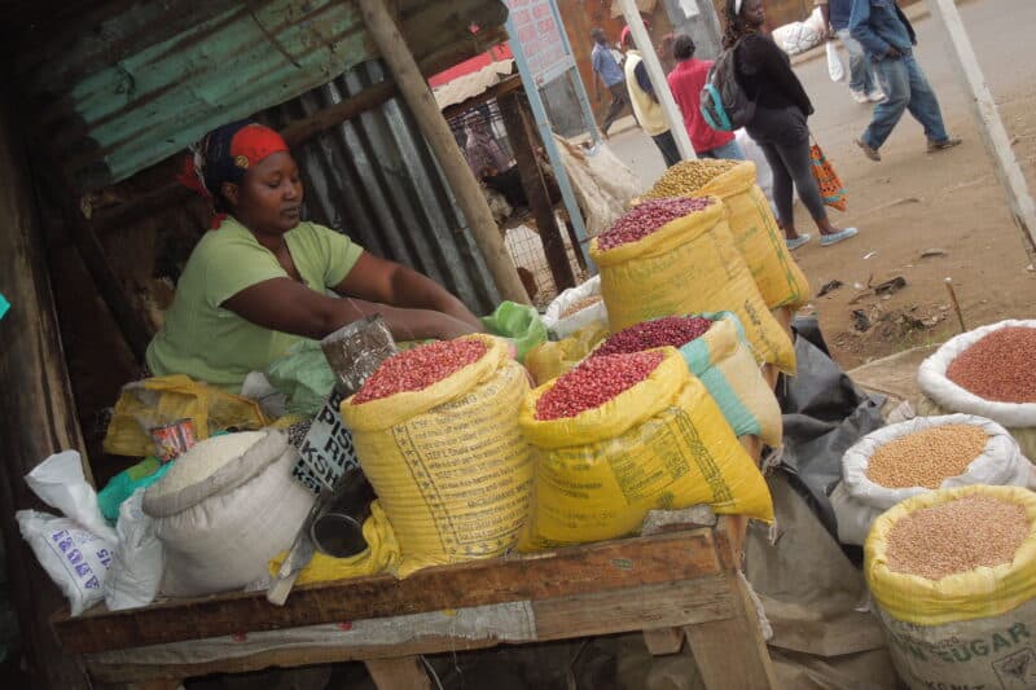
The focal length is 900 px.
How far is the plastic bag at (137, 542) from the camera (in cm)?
260.2
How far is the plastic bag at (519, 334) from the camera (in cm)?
334.2
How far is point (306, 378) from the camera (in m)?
2.959
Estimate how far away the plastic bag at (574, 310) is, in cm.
345.7
